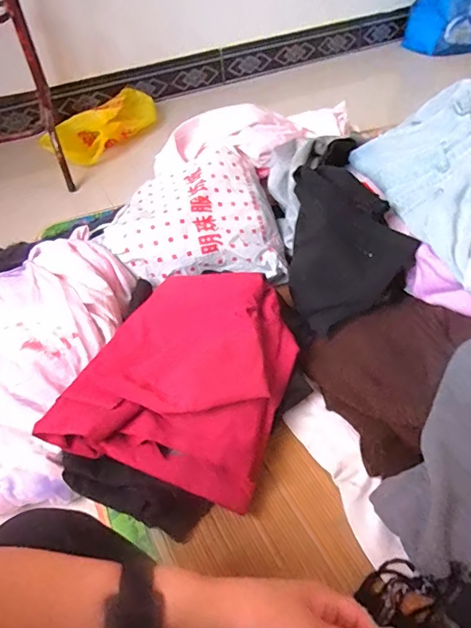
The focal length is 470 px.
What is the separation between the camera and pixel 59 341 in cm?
68.2

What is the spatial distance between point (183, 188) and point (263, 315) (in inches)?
12.03

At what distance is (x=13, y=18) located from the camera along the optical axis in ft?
3.391

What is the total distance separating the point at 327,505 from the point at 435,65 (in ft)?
5.773

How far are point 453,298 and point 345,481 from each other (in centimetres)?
28.4

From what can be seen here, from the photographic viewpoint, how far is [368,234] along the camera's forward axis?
0.705 meters

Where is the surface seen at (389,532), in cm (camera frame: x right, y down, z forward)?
(18.2, 25.8, 55.1)

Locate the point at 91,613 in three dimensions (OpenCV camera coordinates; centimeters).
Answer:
(-9.1, 19.0, 29.5)

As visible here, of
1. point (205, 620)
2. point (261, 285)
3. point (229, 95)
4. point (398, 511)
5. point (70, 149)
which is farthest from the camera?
point (229, 95)

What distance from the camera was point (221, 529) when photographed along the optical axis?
57.9 cm

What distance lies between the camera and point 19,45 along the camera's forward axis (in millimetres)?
1153

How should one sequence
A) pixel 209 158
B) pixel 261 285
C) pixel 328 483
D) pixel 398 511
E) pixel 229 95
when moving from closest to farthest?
pixel 398 511
pixel 328 483
pixel 261 285
pixel 209 158
pixel 229 95

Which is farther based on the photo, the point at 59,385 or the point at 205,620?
the point at 59,385

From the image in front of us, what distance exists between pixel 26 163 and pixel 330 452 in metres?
1.124

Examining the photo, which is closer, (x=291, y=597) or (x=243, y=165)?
(x=291, y=597)

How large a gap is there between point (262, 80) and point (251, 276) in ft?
4.014

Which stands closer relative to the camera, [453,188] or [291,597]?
[291,597]

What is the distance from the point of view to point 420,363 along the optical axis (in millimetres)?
639

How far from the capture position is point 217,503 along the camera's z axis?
568 mm

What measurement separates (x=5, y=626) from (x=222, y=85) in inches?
64.50

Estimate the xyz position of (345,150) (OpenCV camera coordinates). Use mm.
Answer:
(206, -305, 871)

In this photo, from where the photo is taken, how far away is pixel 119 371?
62.6 cm

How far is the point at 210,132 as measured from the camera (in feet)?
3.244
